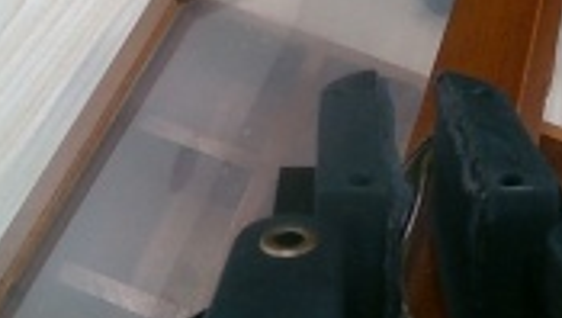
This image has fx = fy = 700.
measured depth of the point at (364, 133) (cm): 9.3
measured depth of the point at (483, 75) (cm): 13.5
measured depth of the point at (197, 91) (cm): 27.0
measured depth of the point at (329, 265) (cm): 7.1
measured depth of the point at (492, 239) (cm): 7.8
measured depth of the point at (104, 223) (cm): 26.2
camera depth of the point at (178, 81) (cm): 28.3
